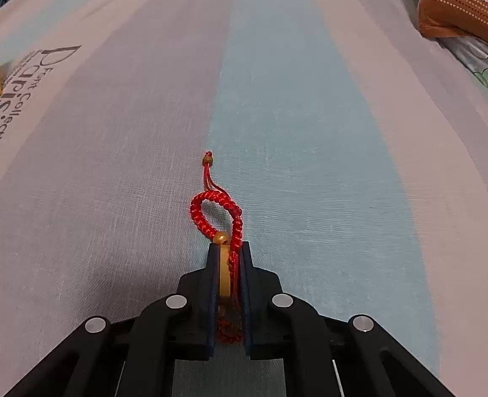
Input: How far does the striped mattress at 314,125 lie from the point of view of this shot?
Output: About 19.3 centimeters.
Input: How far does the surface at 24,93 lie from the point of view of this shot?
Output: About 18.1 centimeters.
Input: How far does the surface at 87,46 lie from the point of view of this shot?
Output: About 23.1 centimeters.
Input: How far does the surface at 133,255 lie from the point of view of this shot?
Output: About 12.1 centimeters.
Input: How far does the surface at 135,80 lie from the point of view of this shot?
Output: About 19.7 centimeters.
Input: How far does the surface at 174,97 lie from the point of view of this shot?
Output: About 18.8 centimeters.
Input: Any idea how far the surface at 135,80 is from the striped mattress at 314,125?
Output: About 15.7 centimeters.
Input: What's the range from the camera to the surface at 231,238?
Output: About 12.7 centimeters.
